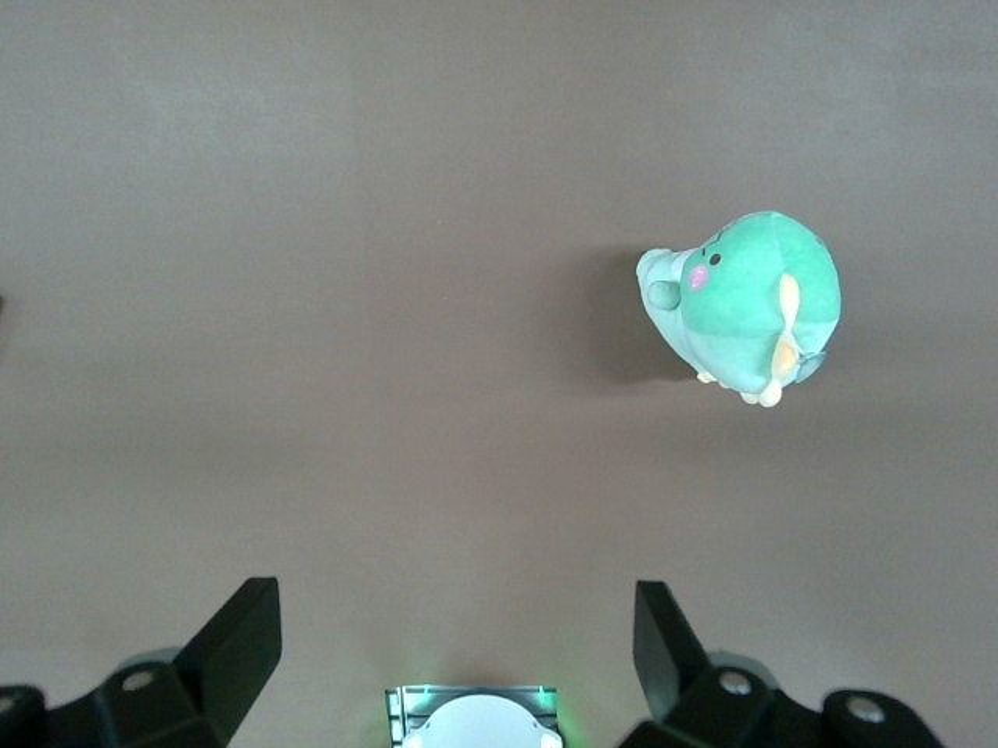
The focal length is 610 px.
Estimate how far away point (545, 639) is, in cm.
68.2
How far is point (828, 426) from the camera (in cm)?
60.4
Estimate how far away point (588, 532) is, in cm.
64.1
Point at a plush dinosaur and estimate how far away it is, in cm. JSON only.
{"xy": [746, 304], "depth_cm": 39.2}
